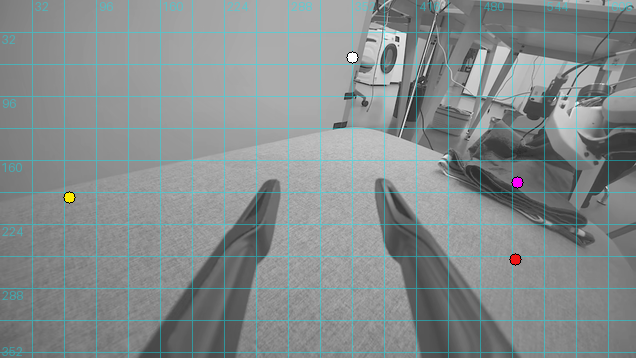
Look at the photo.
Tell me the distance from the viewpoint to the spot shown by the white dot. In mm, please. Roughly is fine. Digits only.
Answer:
683
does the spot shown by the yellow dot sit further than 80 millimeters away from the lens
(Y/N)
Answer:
Y
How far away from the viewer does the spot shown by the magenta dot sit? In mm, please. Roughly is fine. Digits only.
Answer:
322
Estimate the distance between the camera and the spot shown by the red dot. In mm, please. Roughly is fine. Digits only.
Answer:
218
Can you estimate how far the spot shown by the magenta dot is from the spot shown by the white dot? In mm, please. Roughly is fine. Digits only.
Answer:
523
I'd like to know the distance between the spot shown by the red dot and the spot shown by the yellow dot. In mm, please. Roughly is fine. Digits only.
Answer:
400
